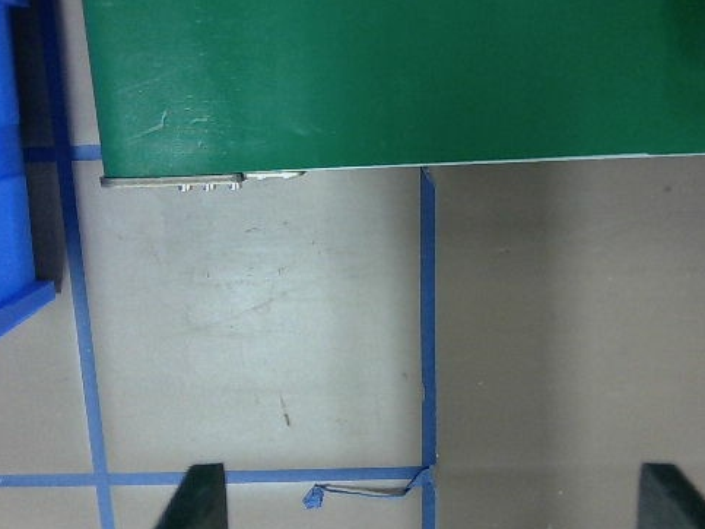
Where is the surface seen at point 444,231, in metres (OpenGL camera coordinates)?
(0.062, 0.022, -0.456)

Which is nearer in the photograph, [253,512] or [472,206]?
[472,206]

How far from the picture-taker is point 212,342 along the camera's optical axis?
48.4 centimetres

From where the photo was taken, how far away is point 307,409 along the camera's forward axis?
495 mm

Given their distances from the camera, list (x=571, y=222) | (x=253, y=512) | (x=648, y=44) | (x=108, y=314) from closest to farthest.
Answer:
(x=648, y=44)
(x=571, y=222)
(x=108, y=314)
(x=253, y=512)

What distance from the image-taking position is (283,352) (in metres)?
0.484

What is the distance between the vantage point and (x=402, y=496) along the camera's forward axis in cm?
50.9

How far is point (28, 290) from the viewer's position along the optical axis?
1.481ft

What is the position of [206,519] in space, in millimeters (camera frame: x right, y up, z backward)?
(-28, -49, -133)

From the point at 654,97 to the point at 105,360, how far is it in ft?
1.301

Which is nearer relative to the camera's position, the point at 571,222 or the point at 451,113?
the point at 451,113

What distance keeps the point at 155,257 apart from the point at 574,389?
308 mm

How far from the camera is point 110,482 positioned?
516 millimetres

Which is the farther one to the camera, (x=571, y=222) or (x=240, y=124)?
(x=571, y=222)

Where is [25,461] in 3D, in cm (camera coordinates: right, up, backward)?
(-23.9, -14.3, -51.4)

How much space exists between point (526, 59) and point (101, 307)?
1.071 ft

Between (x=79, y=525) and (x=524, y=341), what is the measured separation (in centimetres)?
35.8

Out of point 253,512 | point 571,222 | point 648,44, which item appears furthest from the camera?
point 253,512

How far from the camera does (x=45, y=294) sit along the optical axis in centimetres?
46.3

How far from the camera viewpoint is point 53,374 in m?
0.495

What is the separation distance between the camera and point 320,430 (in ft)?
1.635

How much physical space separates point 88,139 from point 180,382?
0.178 meters

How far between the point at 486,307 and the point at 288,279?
0.456 ft
